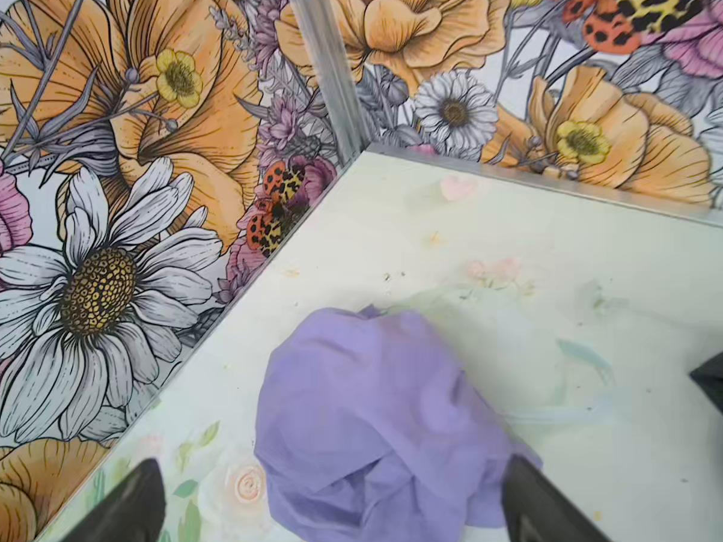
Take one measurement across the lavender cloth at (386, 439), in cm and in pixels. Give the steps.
True size ~ 21.3 cm
Endpoints: (296, 534), (459, 364)
Apparent size = sqrt((459 - 296)**2 + (534 - 364)**2) = 236 px
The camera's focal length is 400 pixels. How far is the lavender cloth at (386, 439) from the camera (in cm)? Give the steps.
Distance = focal length * true size / apparent size = 400 * 21.3 / 236 = 36.1 cm
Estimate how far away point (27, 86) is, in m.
0.378
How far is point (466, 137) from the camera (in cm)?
60.1
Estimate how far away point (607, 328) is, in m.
0.393
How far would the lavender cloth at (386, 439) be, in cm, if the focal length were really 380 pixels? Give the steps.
Distance = focal length * true size / apparent size = 380 * 21.3 / 236 = 34.3 cm
